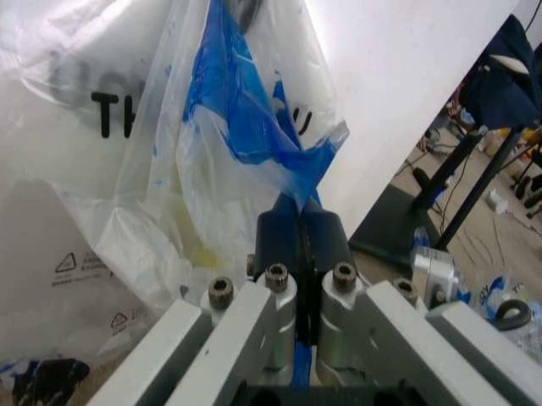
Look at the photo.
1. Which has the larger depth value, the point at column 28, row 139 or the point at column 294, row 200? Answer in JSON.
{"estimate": "point at column 28, row 139"}
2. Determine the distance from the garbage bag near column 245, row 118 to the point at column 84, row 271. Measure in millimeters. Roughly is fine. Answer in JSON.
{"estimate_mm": 243}
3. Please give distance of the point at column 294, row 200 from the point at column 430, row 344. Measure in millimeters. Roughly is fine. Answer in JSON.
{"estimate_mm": 78}
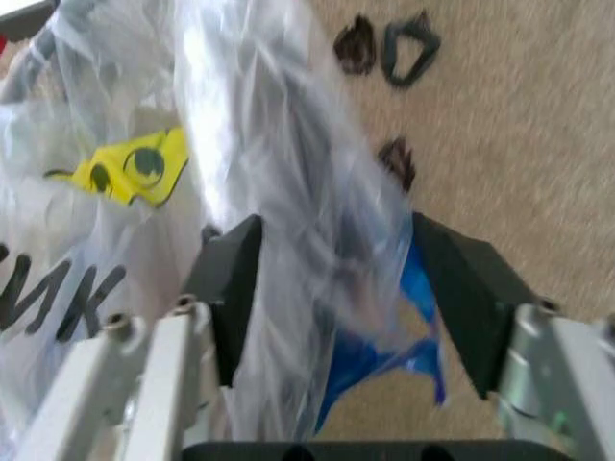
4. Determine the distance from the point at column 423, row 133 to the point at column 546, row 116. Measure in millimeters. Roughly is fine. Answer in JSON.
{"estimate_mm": 118}
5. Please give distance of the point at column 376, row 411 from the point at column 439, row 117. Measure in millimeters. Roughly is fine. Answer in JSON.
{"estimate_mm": 255}
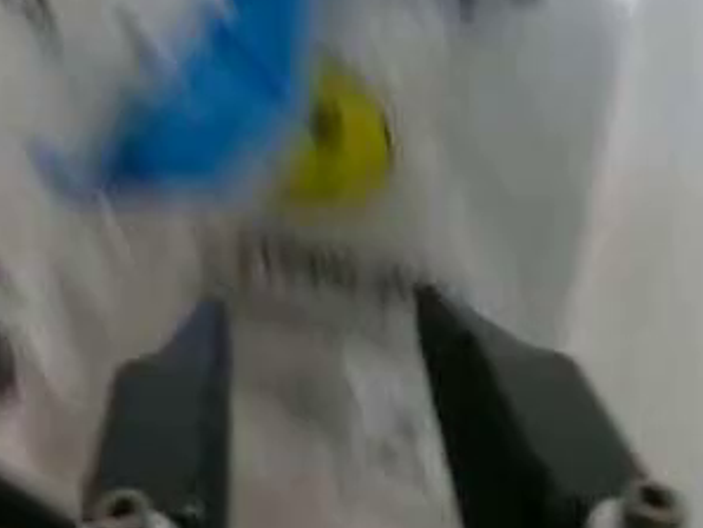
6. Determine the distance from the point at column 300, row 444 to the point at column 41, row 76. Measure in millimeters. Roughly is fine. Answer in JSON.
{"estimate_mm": 229}
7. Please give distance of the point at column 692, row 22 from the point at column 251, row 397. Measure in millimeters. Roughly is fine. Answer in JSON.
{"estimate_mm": 278}
